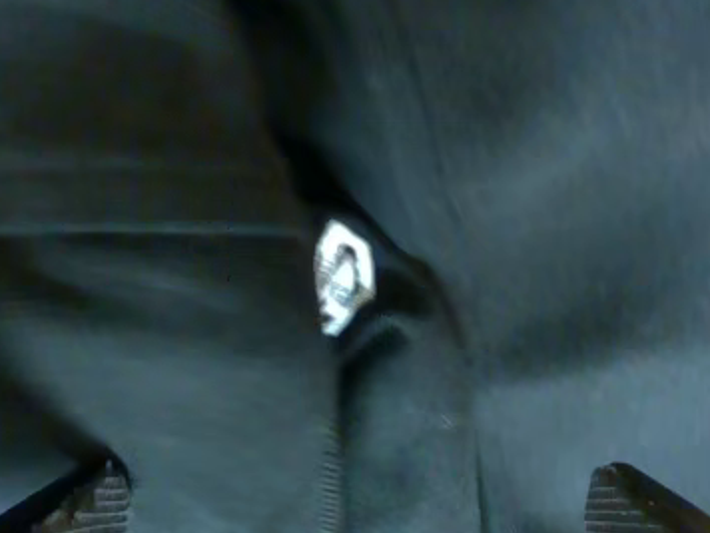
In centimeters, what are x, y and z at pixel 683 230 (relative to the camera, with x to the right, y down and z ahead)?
(6.4, -0.7, 12.5)

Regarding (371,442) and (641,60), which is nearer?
(641,60)

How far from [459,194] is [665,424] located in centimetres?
8.5

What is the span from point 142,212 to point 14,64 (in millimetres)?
25

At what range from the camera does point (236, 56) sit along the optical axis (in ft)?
0.294

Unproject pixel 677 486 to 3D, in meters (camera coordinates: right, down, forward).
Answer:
(0.083, 0.056, 0.165)

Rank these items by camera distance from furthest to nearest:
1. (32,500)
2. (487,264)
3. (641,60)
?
(487,264), (641,60), (32,500)

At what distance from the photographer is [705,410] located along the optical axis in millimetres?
151

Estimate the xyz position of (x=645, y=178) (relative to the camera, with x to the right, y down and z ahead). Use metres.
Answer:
(0.053, -0.016, 0.117)

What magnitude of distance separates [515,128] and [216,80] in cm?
4.8

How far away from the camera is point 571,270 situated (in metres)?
0.126

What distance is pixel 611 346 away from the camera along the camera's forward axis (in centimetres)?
13.6

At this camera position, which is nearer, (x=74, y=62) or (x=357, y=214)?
(x=74, y=62)

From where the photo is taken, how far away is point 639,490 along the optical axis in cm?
8.1

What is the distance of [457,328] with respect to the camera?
0.410 feet

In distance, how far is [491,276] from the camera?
0.123 m

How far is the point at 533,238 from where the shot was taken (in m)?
0.120

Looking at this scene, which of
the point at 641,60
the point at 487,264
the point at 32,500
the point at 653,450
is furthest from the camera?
the point at 653,450

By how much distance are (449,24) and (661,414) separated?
0.105m

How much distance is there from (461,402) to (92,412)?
6.8 centimetres

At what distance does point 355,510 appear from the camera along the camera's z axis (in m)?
0.130

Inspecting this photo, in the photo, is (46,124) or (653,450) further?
(653,450)

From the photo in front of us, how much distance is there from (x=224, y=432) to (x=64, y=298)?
0.109 feet
